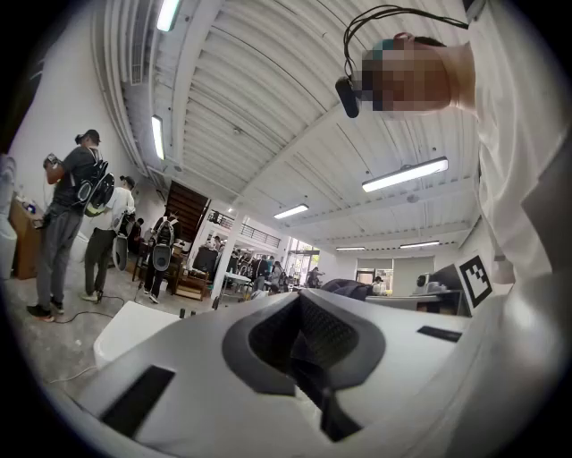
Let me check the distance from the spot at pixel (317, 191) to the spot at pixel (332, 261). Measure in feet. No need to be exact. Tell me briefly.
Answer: 8 ft or so.
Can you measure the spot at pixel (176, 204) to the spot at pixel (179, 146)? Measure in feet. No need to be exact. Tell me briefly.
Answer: approx 6 ft
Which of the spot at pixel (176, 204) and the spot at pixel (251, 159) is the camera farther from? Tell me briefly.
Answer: the spot at pixel (176, 204)
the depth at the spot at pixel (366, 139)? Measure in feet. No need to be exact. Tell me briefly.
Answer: Maybe 4 ft.
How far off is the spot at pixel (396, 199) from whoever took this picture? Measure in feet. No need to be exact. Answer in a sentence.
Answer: It's about 7 ft away.
